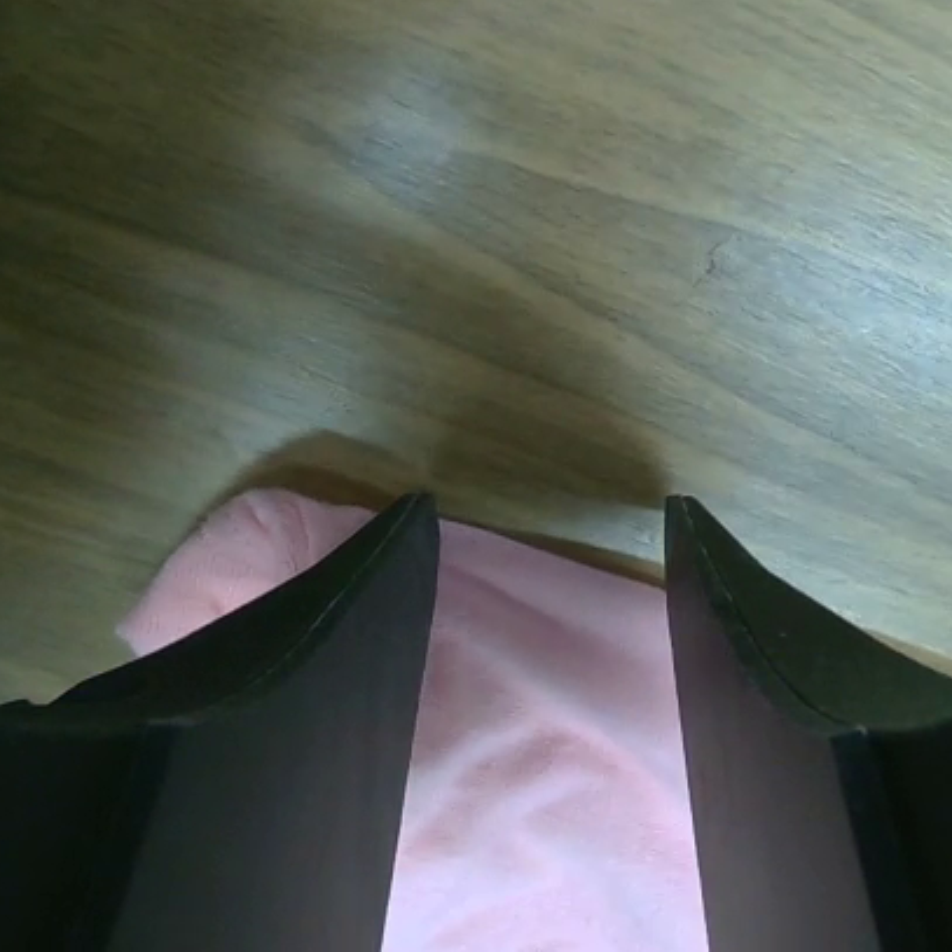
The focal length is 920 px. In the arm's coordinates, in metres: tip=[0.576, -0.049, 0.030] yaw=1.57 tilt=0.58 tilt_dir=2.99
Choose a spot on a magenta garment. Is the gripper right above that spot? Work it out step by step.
Magenta garment: pixel (546, 836)
Where the gripper would land: (544, 501)
Offset right in the picture ≈ -0.001 m
Offset up in the picture ≈ -0.068 m
Picture right, in the arm's axes = (cos(yaw), sin(yaw)) = (cos(1.57), sin(1.57)) = (0.001, 1.000)
Picture up, in the arm's axes = (-sin(yaw), cos(yaw)) = (-1.000, 0.001)
Move = offset right * picture right + offset up * picture up = -0.001 * (0.001, 1.000) + (-0.068) * (-1.000, 0.001) = (0.068, -0.001) m
Goal = tip + move = (0.576, -0.049) + (0.068, -0.001) = (0.644, -0.050) m
Distance to move = sqrt(0.068^2 + (-0.001)^2) = 0.068 m
Lined up (within 0.02 m)? 0.068 >= 0.02, so no
